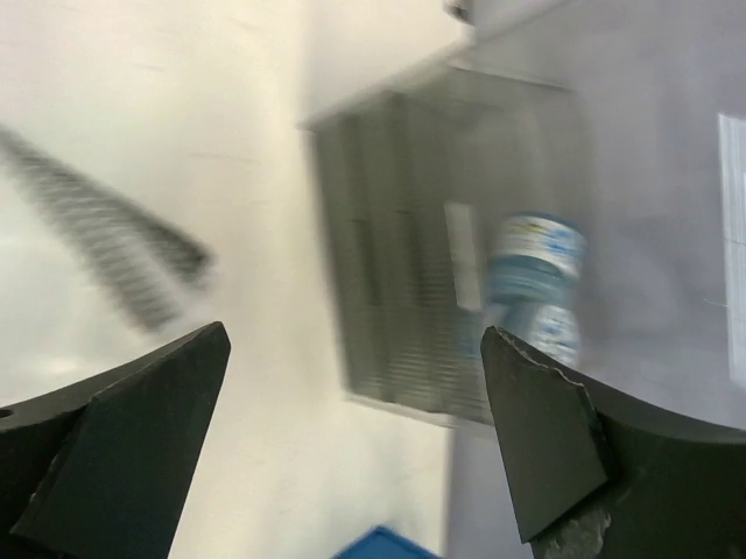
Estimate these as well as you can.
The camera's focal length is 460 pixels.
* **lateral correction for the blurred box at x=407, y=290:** Right.
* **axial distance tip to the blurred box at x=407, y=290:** 0.14 meters.
